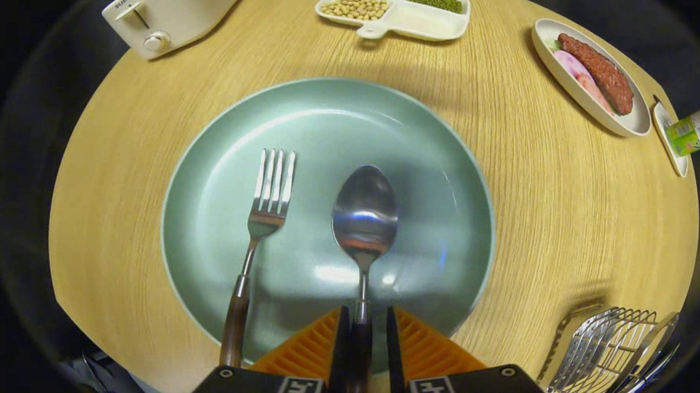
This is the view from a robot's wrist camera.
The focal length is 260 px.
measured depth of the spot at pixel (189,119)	20.3 cm
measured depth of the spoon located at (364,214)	15.1 cm
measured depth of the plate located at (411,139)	16.6 cm
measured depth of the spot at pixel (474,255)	14.1 cm
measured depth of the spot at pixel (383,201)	15.4 cm
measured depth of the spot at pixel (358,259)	15.1 cm
